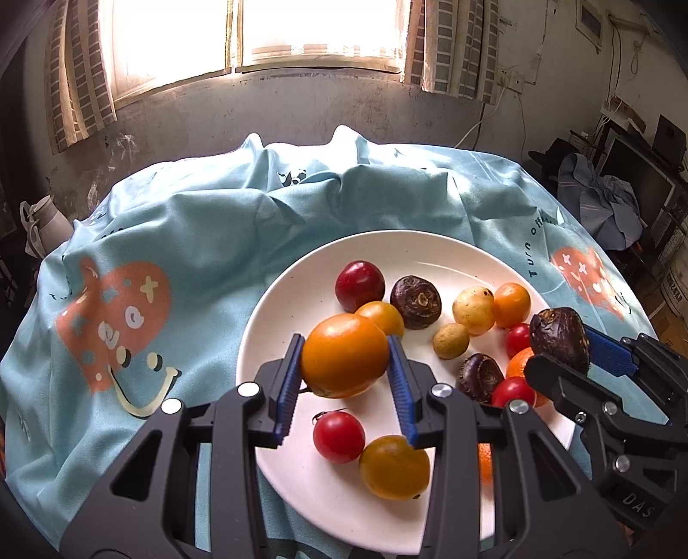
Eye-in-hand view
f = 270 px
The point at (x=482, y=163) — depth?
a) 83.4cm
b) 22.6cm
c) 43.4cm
c) 43.4cm
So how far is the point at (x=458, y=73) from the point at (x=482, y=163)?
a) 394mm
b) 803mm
a) 394mm
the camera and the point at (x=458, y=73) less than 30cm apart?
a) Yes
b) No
b) No
